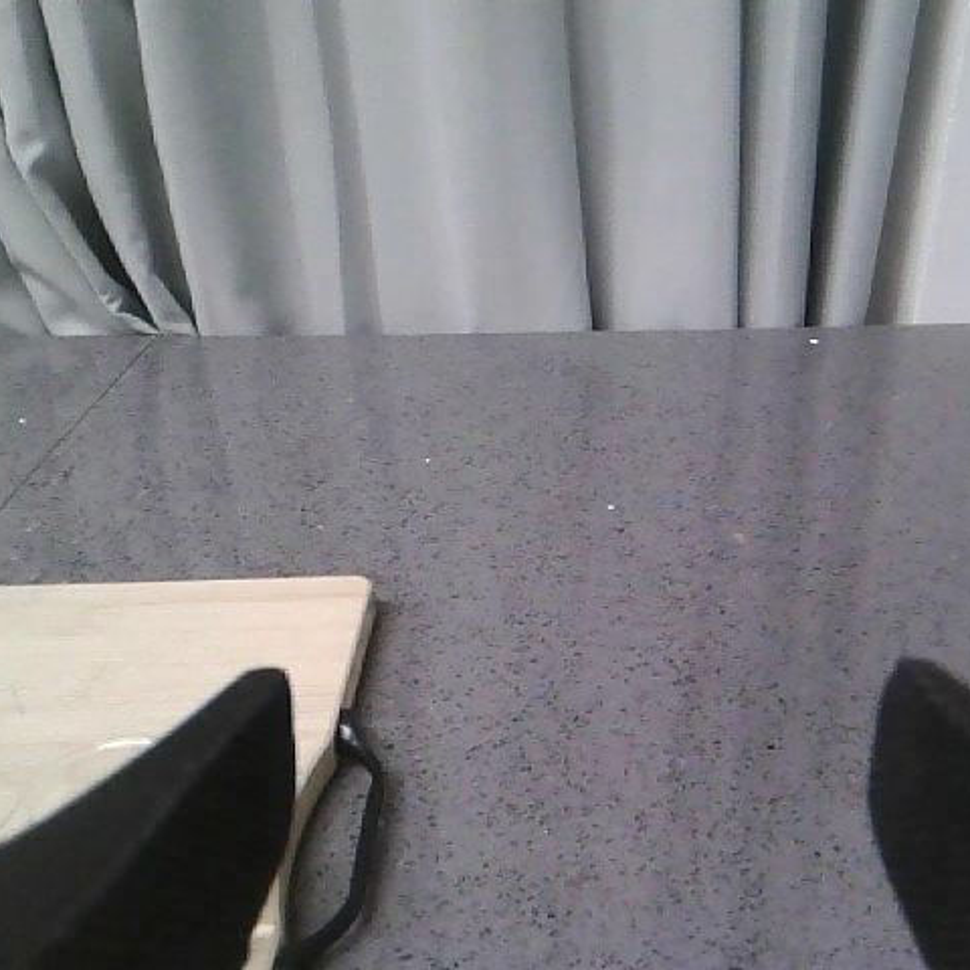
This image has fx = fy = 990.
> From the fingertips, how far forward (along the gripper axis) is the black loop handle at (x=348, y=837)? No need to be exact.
About 18 cm
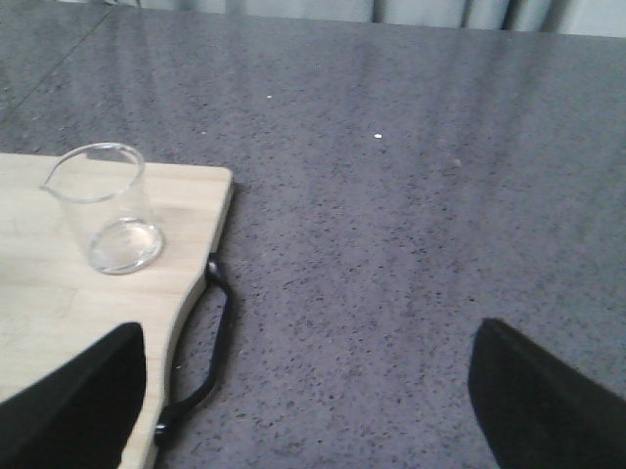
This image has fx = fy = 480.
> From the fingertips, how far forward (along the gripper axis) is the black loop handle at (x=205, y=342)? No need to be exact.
About 13 cm
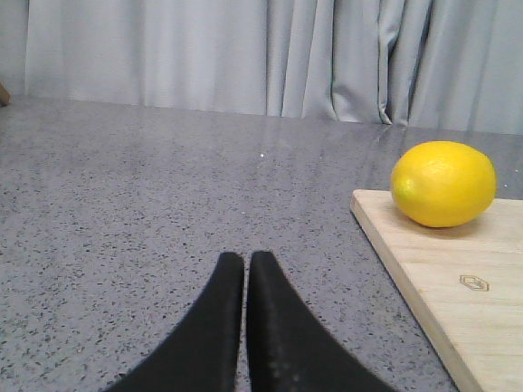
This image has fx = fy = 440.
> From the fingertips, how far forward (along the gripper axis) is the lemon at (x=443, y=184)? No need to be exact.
About 19 cm
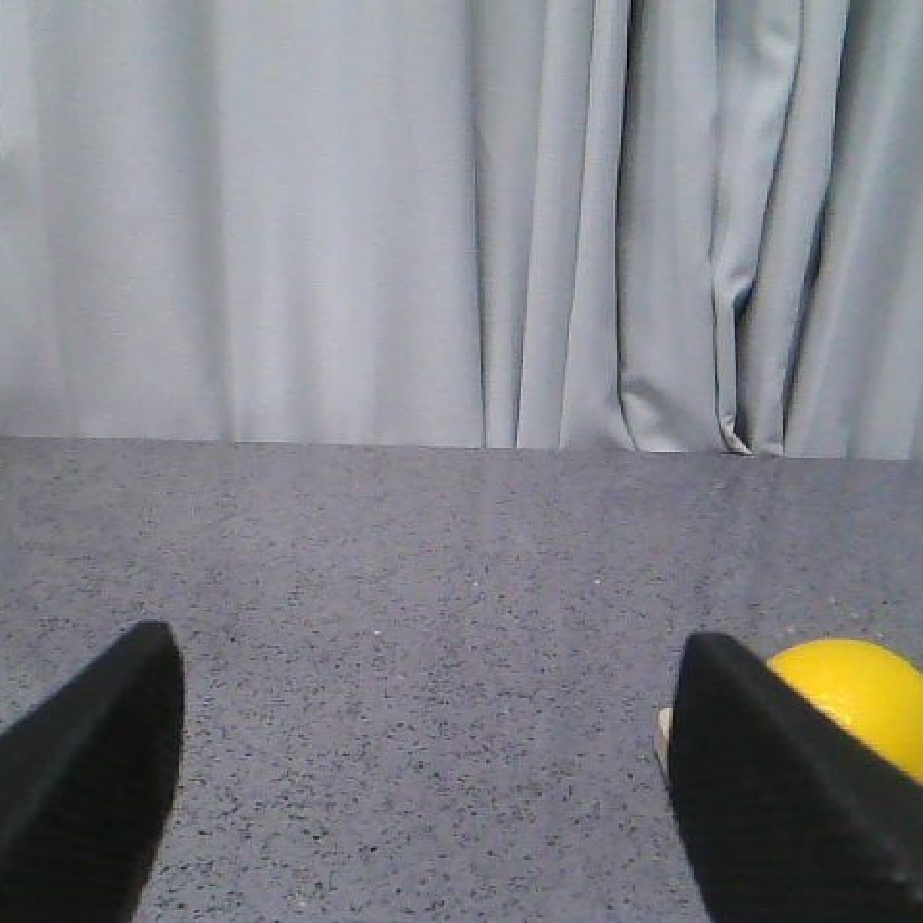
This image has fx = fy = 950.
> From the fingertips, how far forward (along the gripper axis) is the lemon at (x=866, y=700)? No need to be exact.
About 18 cm
